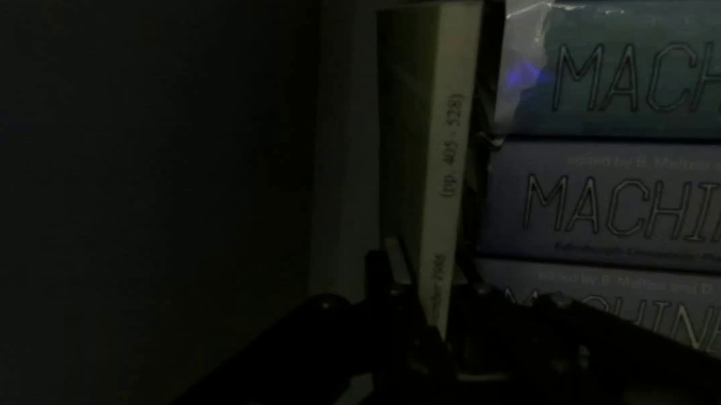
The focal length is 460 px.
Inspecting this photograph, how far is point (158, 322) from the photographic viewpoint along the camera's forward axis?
0.15 metres

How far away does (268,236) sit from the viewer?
0.837 ft

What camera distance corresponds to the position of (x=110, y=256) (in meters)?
0.12

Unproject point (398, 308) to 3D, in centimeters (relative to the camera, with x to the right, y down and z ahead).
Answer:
(0.9, 2.7, 11.6)

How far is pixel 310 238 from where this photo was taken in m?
0.36

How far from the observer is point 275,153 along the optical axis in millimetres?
251

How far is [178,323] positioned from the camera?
16.3cm

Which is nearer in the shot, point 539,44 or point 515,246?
point 539,44

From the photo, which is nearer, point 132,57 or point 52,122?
point 52,122

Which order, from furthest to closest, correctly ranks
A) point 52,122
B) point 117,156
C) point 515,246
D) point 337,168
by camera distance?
point 337,168
point 515,246
point 117,156
point 52,122

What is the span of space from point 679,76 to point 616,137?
23 millimetres

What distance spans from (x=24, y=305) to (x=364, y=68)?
0.26 meters

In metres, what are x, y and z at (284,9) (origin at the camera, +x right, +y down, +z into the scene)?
(-0.039, -0.100, 0.238)

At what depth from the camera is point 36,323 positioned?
0.10 m

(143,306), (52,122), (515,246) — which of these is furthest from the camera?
(515,246)

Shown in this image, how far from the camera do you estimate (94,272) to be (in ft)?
0.37

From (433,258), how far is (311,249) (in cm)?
24.7

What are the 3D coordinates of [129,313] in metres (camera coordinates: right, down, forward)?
(-0.068, 0.033, 0.131)

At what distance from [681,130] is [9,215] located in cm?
17.7

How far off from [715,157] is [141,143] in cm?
16.8

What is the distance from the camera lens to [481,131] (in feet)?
0.53

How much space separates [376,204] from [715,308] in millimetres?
212
